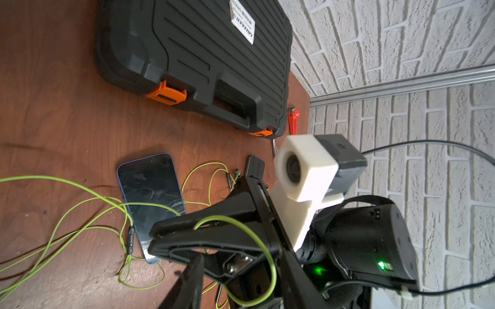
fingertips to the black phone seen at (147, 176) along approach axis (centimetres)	14.5
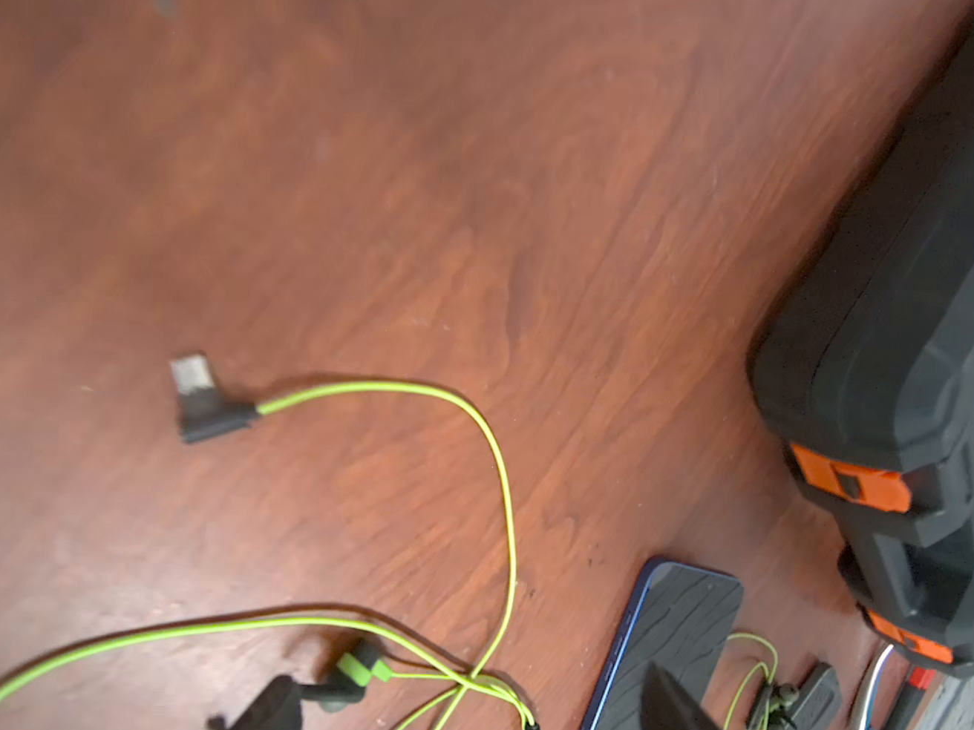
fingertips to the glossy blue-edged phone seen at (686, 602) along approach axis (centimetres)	13.5
